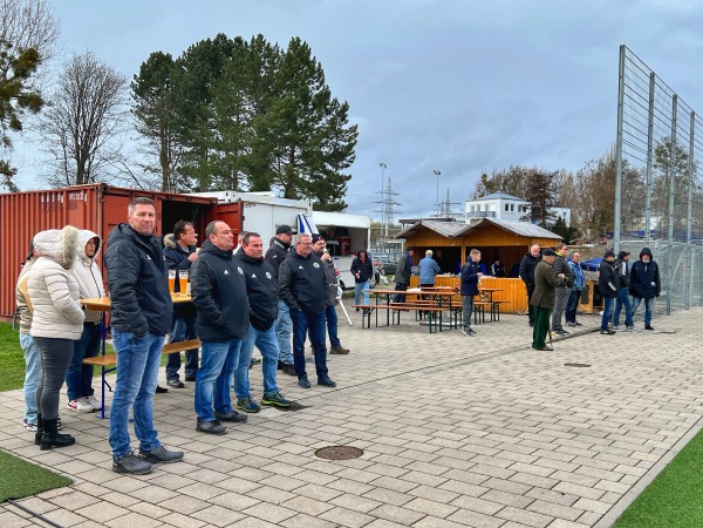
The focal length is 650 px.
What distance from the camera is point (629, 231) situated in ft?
63.1

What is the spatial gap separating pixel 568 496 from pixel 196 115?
1401 inches

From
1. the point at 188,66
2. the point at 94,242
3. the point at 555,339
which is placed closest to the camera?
the point at 94,242

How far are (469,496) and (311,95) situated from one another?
3261 cm

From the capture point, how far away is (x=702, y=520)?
4.00 meters

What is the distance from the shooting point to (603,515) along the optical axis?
412 centimetres

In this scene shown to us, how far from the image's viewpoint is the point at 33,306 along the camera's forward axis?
16.9 feet

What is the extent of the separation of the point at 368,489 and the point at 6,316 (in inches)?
460

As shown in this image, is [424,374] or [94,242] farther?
[424,374]

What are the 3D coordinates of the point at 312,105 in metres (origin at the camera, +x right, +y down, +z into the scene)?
(-2.13, -8.62, 35.19)

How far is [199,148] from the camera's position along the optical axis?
36.8 m

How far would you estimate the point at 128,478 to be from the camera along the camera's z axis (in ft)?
15.4

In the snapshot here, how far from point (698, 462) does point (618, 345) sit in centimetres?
769

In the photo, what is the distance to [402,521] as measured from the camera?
13.0 feet

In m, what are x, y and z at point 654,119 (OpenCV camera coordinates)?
(9.11, -4.35, 19.48)

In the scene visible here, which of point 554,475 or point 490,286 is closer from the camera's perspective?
point 554,475

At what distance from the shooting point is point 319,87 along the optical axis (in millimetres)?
35656

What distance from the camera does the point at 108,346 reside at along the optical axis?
424 inches

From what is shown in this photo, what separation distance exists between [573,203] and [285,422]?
6397cm

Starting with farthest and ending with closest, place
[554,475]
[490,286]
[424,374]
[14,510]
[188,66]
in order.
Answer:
1. [188,66]
2. [490,286]
3. [424,374]
4. [554,475]
5. [14,510]

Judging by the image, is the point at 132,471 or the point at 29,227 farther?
the point at 29,227

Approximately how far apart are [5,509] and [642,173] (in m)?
19.0

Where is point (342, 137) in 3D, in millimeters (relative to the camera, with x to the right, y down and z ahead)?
(-494, -7076, 36406)
